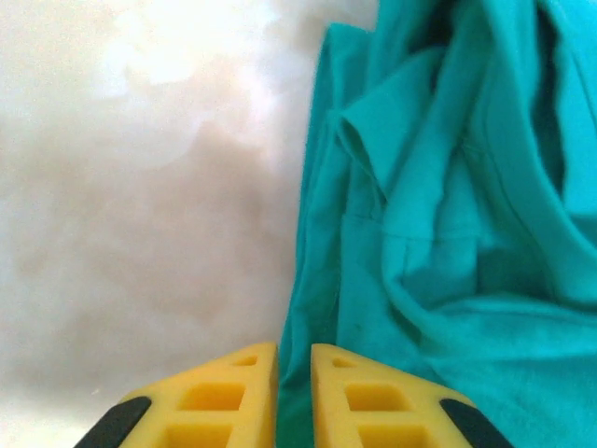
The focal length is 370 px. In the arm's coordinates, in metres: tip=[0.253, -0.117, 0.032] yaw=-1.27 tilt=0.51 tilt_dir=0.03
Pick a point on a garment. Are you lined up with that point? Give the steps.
Garment: at (448, 234)
Going straight down, the gripper lands at: (287, 343)
Gap right in the image ≈ 0.044 m
Gap up in the image ≈ 0.033 m
Image right, in the arm's axes = (cos(yaw), sin(yaw)) = (cos(-1.27), sin(-1.27)) = (0.296, -0.955)
Image up, in the arm's axes = (-sin(yaw), cos(yaw)) = (0.955, 0.296)
Move = gap right × image right + gap up × image up = 0.044 × (0.296, -0.955) + 0.033 × (0.955, 0.296) = (0.045, -0.032) m
Target = tip + move = (0.253, -0.117) + (0.045, -0.032) = (0.298, -0.149) m
Distance to move = √(0.045² + (-0.032)²) = 0.055 m
Lined up (within 0.02 m)? 0.055 ≥ 0.02, so no
